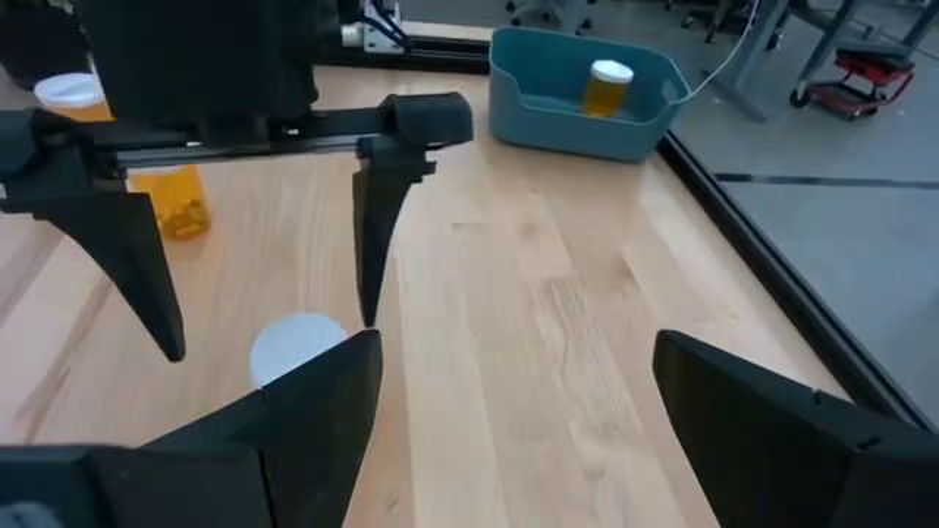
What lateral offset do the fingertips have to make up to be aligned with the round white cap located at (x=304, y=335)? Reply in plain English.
9.0 centimetres to the left, approximately.

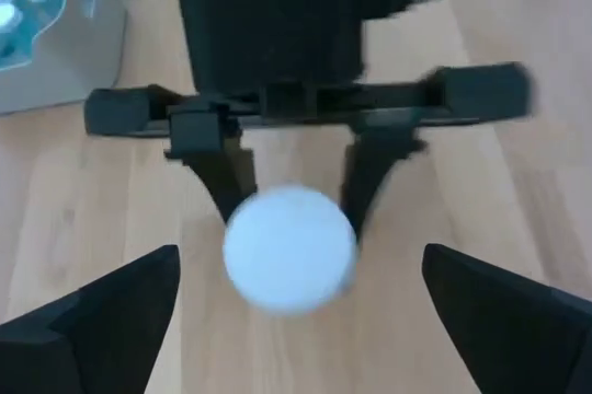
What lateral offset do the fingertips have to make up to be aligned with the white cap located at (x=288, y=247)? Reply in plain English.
0.4 centimetres to the left, approximately.

